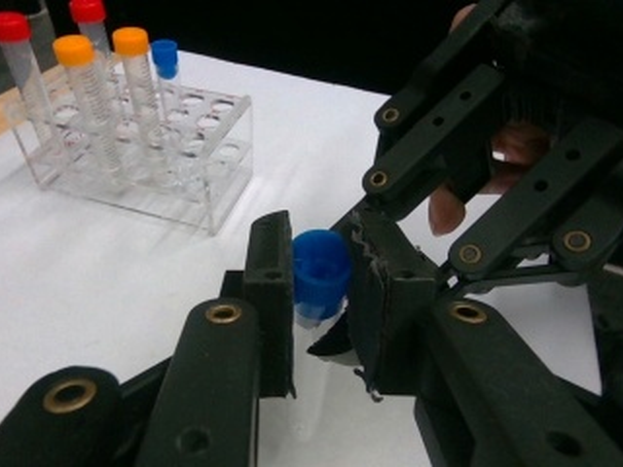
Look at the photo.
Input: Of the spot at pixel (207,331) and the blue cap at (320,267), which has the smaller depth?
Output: the spot at pixel (207,331)
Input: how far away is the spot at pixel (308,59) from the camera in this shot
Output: 1050mm
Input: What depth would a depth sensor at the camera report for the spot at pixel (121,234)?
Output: 298mm
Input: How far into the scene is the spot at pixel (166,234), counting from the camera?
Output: 303mm
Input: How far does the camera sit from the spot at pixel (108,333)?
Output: 242mm
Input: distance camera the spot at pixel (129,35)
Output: 254mm
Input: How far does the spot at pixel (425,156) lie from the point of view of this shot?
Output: 130mm
